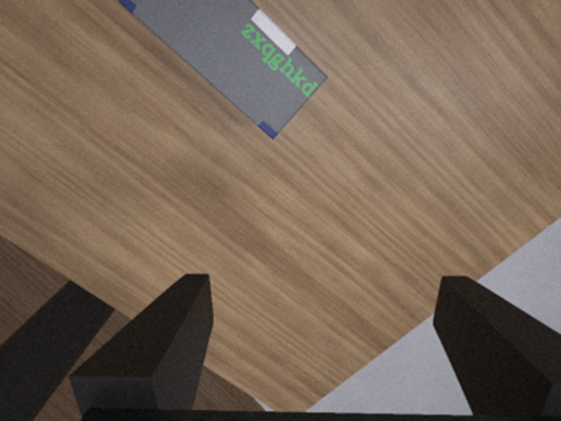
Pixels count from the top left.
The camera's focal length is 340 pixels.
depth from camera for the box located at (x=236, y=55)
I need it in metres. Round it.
~0.16 m

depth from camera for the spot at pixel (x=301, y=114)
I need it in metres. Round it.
~0.22 m

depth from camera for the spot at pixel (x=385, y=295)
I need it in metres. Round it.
~0.26 m

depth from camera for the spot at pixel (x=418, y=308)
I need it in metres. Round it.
~0.27 m

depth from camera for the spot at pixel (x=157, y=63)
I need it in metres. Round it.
~0.21 m

